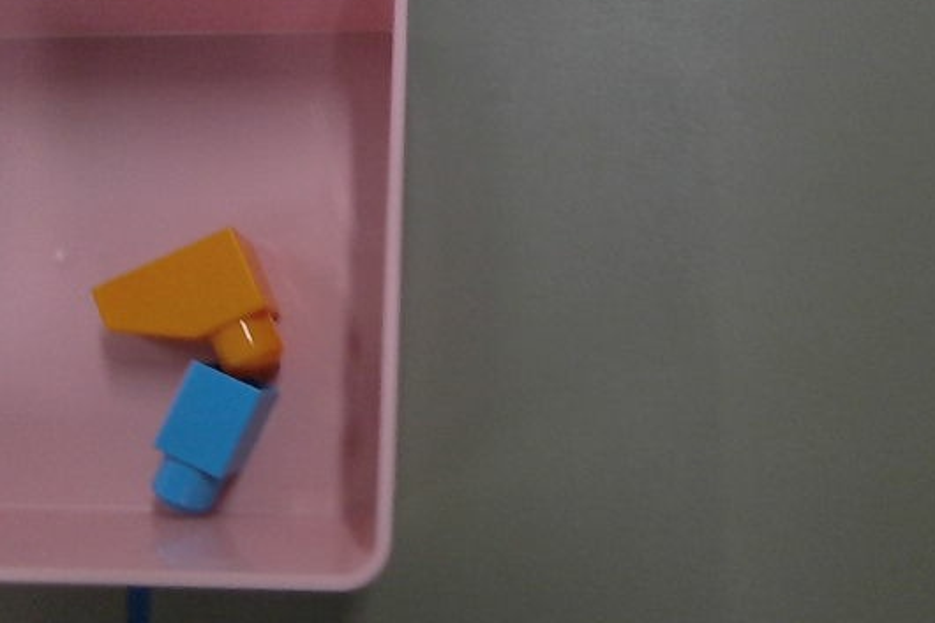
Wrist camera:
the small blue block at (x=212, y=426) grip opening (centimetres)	3.5
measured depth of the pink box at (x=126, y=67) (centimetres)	38.7
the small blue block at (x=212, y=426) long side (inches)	2.2
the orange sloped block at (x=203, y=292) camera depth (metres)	0.334
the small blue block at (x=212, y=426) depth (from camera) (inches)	12.8
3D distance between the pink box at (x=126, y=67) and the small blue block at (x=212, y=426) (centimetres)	18.1
